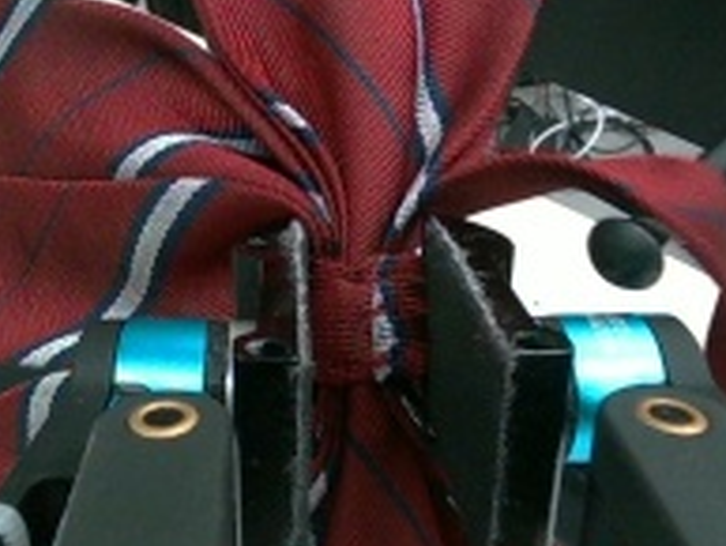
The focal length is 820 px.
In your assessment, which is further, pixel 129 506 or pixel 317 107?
pixel 317 107

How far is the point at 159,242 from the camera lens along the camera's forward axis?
0.349ft

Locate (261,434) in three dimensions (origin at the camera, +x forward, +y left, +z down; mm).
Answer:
(77, 10, 15)

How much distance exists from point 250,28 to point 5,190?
0.043 metres

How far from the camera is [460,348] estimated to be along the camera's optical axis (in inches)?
3.48

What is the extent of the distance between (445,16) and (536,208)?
0.907 ft

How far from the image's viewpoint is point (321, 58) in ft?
0.322

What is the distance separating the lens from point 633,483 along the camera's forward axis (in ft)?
0.209

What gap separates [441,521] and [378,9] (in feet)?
0.199

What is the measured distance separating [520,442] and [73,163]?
72mm

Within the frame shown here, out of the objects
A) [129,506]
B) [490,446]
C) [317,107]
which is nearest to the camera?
[129,506]

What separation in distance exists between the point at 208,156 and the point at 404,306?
0.031m

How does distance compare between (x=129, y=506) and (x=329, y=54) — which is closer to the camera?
(x=129, y=506)

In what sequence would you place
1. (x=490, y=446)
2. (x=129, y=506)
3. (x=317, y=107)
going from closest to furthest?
(x=129, y=506)
(x=490, y=446)
(x=317, y=107)

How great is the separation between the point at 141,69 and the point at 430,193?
43 mm

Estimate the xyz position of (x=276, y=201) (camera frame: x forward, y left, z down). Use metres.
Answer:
(0.098, 0.011, -0.009)

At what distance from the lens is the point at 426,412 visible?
9.9cm

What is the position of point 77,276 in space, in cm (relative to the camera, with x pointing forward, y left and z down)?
(11.2, 4.0, 0.1)

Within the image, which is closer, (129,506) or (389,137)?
(129,506)

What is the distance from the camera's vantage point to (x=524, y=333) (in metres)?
0.079

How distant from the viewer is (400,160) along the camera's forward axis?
100 mm

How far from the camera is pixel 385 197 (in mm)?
100

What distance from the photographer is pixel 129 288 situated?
0.111m
